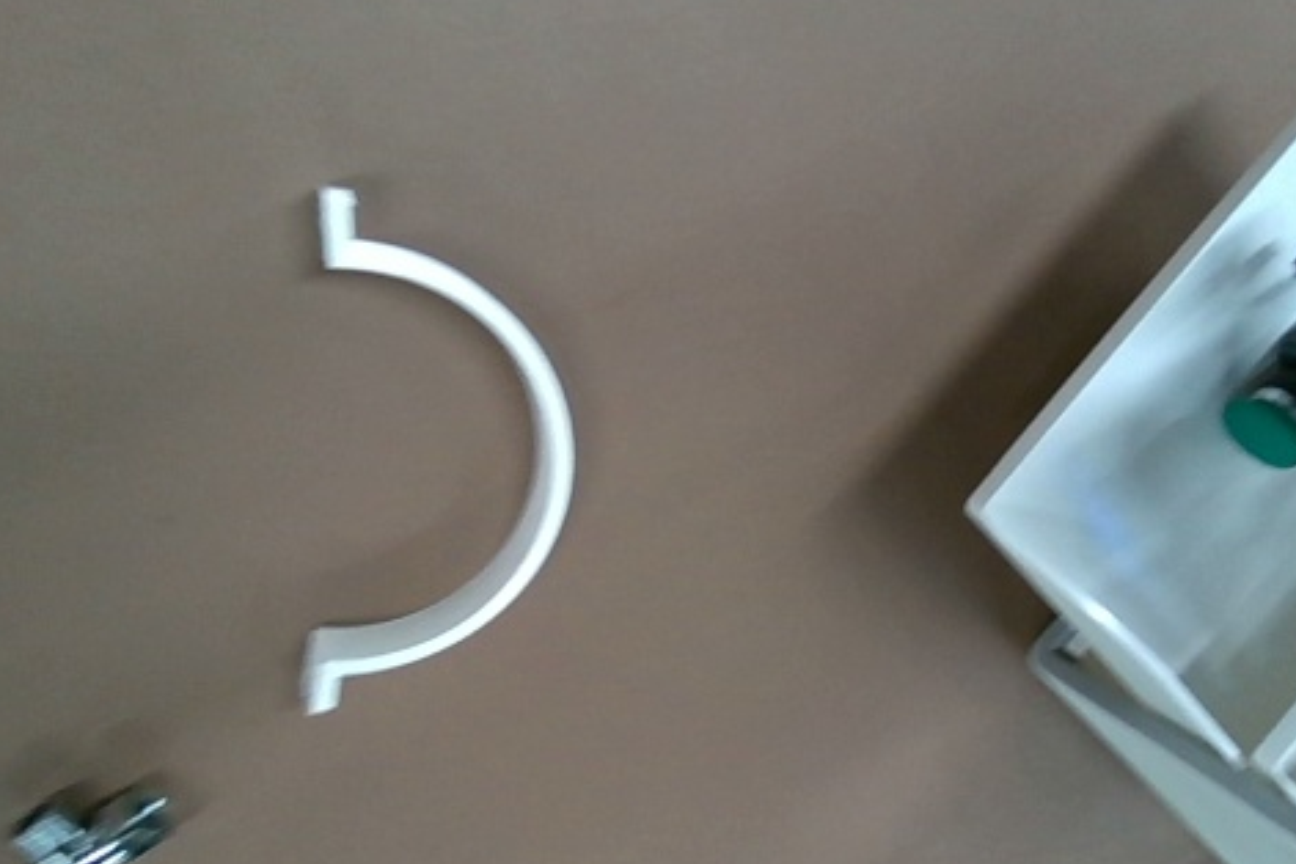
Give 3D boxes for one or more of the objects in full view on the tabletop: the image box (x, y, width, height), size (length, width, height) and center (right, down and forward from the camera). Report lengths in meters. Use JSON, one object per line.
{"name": "white curved plastic handle", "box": [300, 187, 275, 528], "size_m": [0.188, 0.097, 0.018], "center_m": [-0.078, 0.014, 0.412]}

